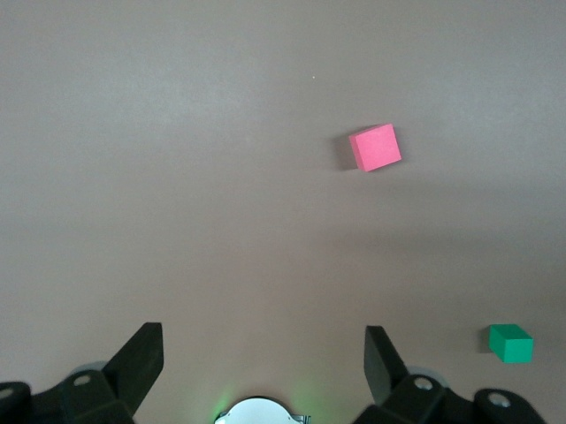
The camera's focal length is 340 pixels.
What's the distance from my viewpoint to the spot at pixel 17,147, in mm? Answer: 605
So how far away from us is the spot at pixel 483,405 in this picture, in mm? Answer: 94
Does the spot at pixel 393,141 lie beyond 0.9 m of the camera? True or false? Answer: False
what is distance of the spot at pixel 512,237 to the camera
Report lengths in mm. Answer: 624
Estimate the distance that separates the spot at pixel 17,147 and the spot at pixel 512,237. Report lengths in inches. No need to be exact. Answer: 36
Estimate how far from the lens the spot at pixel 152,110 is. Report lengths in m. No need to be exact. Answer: 0.59
